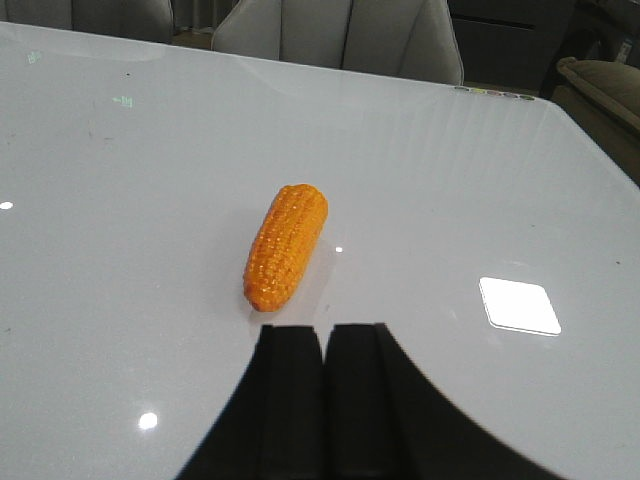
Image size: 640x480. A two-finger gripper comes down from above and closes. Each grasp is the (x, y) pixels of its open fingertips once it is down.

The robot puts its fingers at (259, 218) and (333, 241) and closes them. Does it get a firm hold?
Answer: Yes

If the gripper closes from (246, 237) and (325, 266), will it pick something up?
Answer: Yes

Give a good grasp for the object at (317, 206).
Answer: [[243, 248], [323, 267]]

